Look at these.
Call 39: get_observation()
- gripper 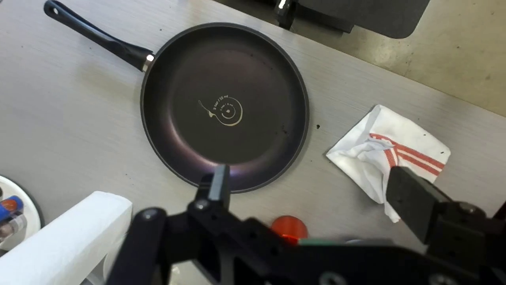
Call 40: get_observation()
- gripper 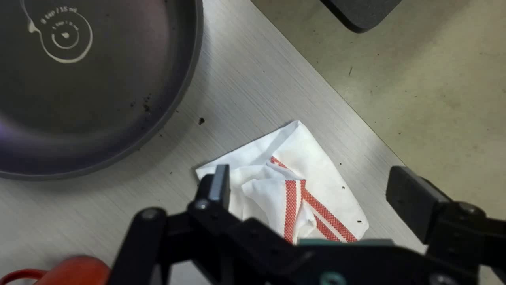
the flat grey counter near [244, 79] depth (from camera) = 33.8 cm.
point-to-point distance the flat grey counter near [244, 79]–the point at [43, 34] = 22.8 cm.
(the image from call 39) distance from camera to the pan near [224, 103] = 57.5 cm.
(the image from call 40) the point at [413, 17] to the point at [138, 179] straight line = 142.4 cm.
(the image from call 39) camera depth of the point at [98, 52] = 59.2 cm.
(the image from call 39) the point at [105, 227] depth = 58.7 cm.
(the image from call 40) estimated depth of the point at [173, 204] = 34.4 cm.
